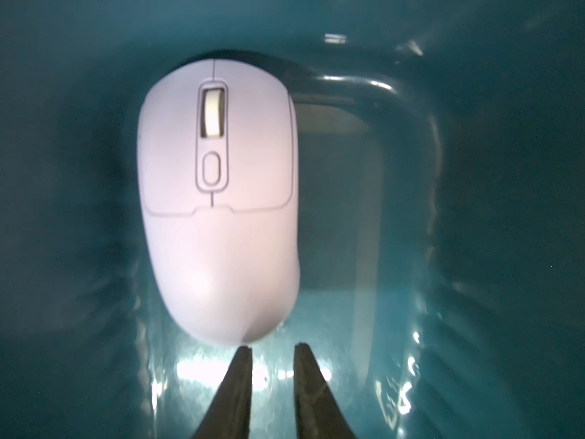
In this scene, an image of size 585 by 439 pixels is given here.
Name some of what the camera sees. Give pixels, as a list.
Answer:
- teal box (17, 189)

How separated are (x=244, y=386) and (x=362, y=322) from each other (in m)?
0.072

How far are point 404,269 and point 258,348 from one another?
81mm

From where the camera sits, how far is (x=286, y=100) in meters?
0.079

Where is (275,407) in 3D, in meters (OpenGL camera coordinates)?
(-0.010, -0.092, -0.129)

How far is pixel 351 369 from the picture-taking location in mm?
130

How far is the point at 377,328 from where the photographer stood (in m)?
0.128

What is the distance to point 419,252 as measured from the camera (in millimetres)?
124

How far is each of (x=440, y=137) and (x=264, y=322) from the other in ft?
0.345

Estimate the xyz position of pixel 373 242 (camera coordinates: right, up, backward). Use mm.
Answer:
(38, -10, -122)

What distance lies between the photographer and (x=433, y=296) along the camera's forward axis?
0.420ft

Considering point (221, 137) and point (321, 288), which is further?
point (321, 288)

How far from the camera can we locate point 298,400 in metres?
0.076

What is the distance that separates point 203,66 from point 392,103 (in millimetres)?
82

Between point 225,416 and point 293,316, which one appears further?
point 293,316

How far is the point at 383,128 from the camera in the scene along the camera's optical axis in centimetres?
11.4

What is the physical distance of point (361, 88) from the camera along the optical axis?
0.359 feet
